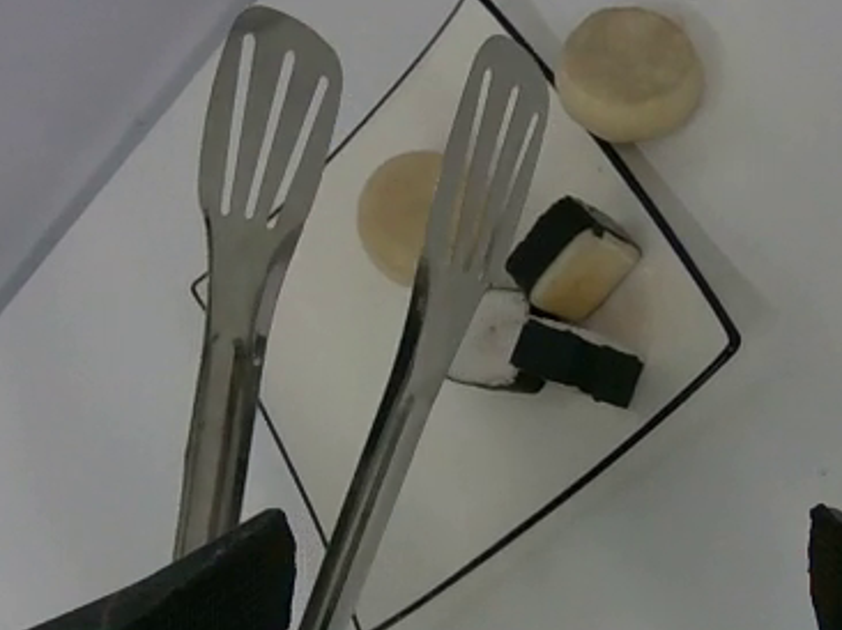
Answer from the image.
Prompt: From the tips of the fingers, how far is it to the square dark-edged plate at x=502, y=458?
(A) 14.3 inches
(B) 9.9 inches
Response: B

